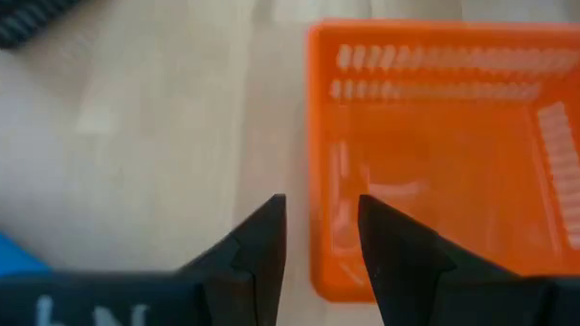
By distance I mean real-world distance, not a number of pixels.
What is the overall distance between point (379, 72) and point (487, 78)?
0.06 m

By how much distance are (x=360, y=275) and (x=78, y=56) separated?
0.21 meters

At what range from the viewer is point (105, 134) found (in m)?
0.17

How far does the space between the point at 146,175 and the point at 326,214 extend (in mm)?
100

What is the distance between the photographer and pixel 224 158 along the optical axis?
0.17 meters

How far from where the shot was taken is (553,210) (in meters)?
0.17

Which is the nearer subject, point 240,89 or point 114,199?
point 114,199

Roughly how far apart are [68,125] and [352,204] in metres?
0.17

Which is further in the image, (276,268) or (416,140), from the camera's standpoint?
(416,140)

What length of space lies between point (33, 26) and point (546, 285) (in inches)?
10.27

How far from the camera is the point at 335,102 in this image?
0.18 m

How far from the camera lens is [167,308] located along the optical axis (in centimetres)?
3.5

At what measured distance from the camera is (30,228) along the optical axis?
0.519ft

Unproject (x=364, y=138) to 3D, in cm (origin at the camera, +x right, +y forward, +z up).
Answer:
(4.3, 17.8, 1.4)

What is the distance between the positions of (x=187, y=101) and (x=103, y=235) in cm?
8.5

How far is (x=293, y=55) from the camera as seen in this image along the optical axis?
195 millimetres

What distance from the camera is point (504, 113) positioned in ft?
0.60

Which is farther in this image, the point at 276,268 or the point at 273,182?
the point at 273,182

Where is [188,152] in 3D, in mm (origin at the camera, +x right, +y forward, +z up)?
(-57, 174, 6)

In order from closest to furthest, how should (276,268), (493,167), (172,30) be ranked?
1. (276,268)
2. (493,167)
3. (172,30)

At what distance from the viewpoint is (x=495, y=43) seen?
0.14 meters

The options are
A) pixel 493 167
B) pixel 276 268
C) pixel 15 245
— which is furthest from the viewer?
pixel 493 167

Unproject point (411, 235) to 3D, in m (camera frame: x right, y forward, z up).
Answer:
(0.029, 0.075, -0.018)
